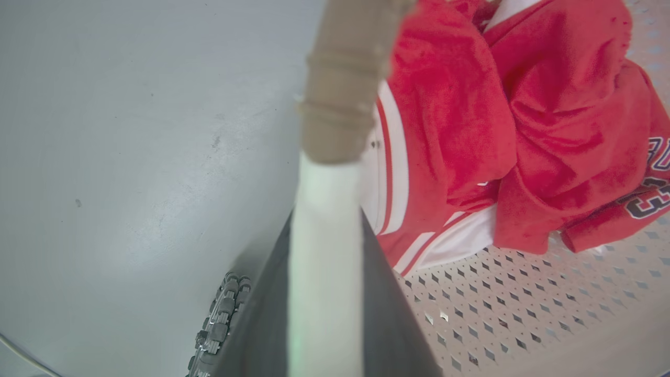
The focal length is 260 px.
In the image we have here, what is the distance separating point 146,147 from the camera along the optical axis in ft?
1.192

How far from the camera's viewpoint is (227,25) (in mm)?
350

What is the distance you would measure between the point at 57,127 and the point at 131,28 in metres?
0.172

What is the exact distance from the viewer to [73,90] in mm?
329

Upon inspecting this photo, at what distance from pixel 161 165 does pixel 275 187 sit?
0.168 m

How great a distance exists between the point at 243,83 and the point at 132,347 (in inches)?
19.37

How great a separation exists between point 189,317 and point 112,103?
363 millimetres

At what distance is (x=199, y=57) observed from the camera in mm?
351

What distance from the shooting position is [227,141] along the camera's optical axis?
0.386 m

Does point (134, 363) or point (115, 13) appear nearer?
point (115, 13)

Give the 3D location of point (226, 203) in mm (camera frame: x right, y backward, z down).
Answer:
(-172, -408, 37)

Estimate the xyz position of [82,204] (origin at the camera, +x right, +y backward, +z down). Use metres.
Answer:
(-0.370, -0.361, 0.036)

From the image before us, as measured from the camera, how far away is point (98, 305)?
1.308 ft

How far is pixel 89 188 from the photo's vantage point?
1.176 feet

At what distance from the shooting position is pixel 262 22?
14.12 inches

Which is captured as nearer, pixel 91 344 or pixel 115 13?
pixel 115 13

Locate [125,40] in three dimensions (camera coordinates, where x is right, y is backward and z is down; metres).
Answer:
(-0.278, -0.328, -0.188)

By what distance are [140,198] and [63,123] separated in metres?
0.140

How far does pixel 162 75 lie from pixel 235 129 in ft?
0.393

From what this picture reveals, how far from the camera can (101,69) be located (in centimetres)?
33.0
